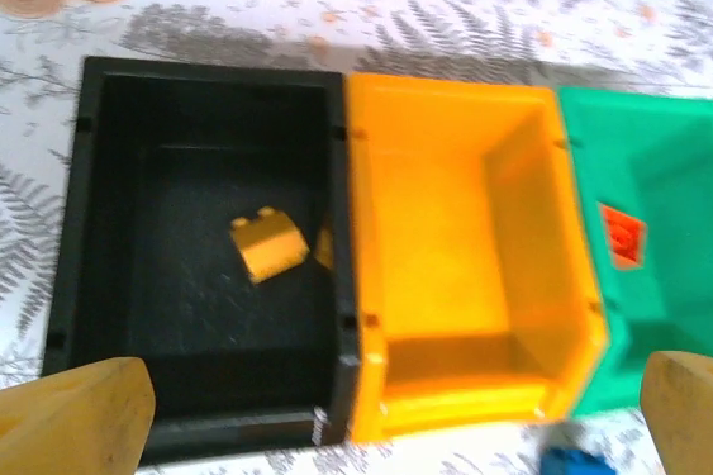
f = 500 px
What direction should the gripper shift laterally to get closer to the black bin @ (184, 148)?
Answer:
left
which vertical way in the frame should the gripper move to stay clear of the blue lego @ (573, 474)?
Answer:
up
If the blue lego @ (573, 474) stays put, which way does the black bin @ (184, 148) go to reach it, right or left?
Answer:
right
Judging by the image, which way, down or up, should the black bin @ (184, 148) go to reach the yellow-orange bin @ (481, 322)?
Answer:
down
Determine whether the gripper fingers lie to the left or right of the yellow-orange bin @ (481, 322) in image coordinates.
Answer:
left
Would moving the gripper ahead by 200 mm carry its fingertips past the blue lego @ (573, 474)?
Answer:
yes
